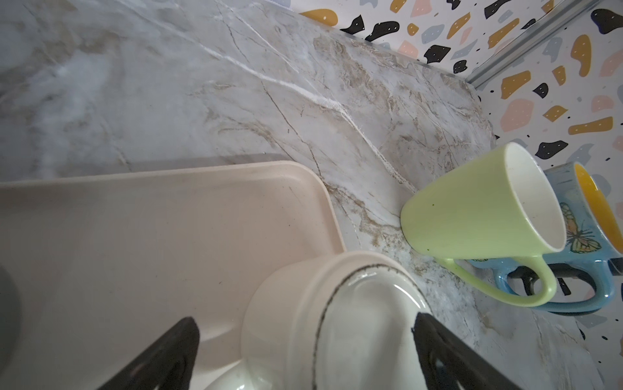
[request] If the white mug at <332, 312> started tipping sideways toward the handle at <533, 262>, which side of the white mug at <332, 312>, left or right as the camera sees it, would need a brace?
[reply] Right.
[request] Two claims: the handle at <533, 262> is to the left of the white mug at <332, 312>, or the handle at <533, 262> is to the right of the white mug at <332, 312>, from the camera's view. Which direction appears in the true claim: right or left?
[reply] Right.
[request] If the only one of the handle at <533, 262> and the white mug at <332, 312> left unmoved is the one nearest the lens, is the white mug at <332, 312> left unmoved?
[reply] Yes.
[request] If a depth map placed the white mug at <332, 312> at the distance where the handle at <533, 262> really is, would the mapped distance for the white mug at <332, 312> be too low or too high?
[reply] Too high.
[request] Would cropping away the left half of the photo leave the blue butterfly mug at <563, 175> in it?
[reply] Yes.
